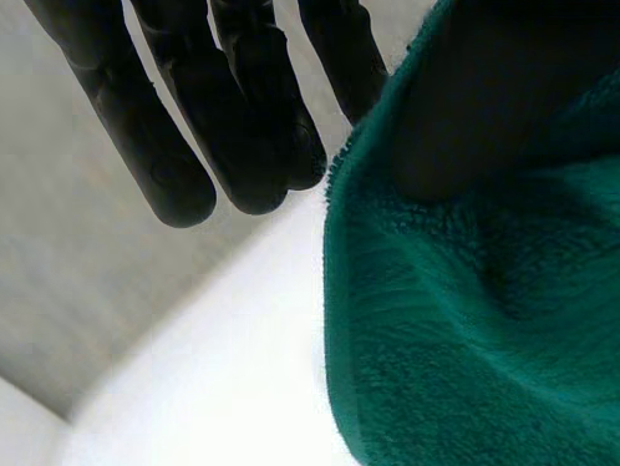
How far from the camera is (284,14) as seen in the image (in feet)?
2.01

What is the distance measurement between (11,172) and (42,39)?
160mm

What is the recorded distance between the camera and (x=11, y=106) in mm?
555

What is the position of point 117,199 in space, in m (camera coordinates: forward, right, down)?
(0.620, -0.244, -0.042)

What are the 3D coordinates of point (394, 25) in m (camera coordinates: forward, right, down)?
(0.658, 0.115, -0.284)

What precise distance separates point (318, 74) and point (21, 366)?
0.55 meters

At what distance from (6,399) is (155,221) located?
27.2 centimetres

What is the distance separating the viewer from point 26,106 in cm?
55.9

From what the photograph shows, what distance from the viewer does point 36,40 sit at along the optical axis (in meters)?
0.54

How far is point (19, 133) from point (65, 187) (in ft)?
0.26

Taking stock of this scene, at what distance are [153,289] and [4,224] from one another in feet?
0.64

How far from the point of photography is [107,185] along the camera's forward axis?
611 millimetres

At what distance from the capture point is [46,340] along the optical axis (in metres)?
0.65

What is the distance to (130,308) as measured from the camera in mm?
658

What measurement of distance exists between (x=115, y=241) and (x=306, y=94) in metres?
0.32

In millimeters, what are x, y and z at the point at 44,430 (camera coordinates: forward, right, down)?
(591, -319, 237)

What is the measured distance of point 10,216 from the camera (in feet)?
1.94

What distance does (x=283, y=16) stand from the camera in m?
0.61
